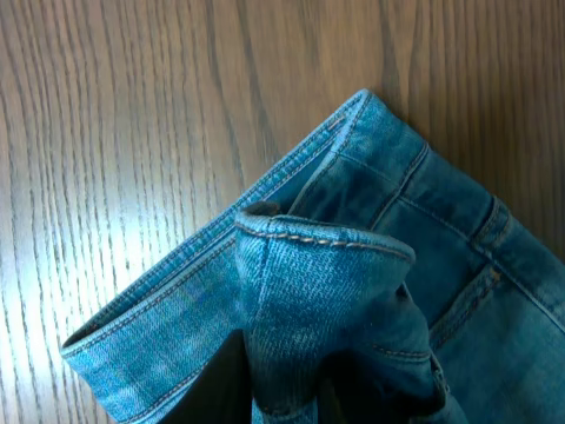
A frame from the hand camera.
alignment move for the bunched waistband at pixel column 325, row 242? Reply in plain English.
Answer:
9 mm right and 35 mm up to line up with the bunched waistband at pixel column 325, row 242.
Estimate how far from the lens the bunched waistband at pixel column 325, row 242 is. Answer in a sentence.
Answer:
It's roughly 73 mm from the lens.
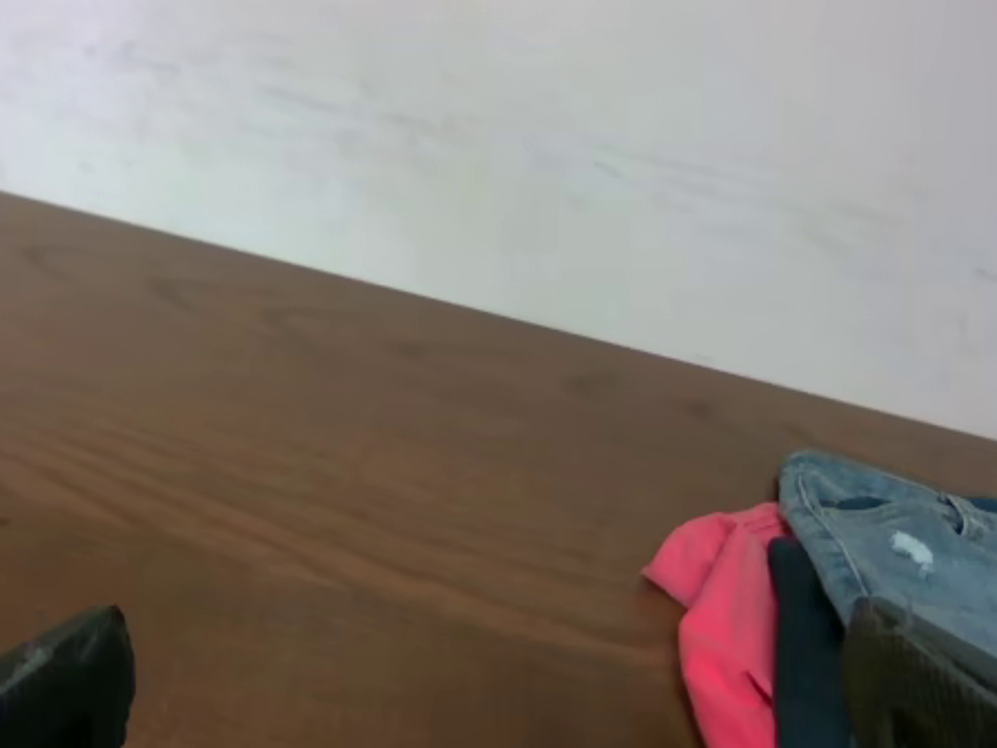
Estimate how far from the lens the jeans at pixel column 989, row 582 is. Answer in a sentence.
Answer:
It's roughly 338 mm from the lens.
